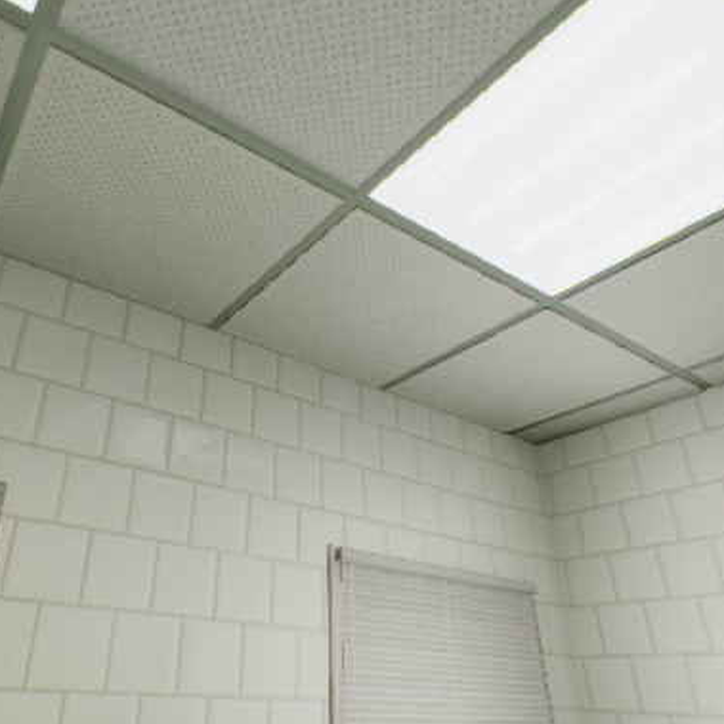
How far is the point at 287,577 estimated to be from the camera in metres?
2.43

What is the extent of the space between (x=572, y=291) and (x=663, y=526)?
1.50 m

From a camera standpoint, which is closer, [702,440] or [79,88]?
[79,88]

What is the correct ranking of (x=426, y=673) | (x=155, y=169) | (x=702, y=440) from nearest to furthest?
1. (x=155, y=169)
2. (x=426, y=673)
3. (x=702, y=440)

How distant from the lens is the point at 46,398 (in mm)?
2037

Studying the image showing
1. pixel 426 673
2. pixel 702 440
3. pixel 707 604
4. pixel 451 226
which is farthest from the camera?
pixel 702 440

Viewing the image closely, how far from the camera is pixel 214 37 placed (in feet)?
4.85

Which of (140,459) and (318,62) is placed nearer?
(318,62)

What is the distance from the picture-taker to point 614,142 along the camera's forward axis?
1891 mm

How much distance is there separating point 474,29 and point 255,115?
0.59 metres

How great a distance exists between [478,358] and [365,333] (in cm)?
58

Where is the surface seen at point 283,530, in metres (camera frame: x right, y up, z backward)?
(-0.34, -0.70, -2.51)

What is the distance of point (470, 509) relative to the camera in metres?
3.37

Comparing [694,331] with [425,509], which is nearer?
[694,331]

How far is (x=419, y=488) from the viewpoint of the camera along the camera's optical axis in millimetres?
3161

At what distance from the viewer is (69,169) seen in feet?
5.86

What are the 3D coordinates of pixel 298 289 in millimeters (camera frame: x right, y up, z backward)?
(-262, 284, -2413)

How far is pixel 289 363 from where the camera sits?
2.90 m

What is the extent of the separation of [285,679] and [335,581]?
44 centimetres

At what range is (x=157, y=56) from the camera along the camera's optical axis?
4.93ft

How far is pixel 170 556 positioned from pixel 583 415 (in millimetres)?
2429

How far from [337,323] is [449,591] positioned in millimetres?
1384

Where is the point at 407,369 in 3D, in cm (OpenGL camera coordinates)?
(20, -4, -305)
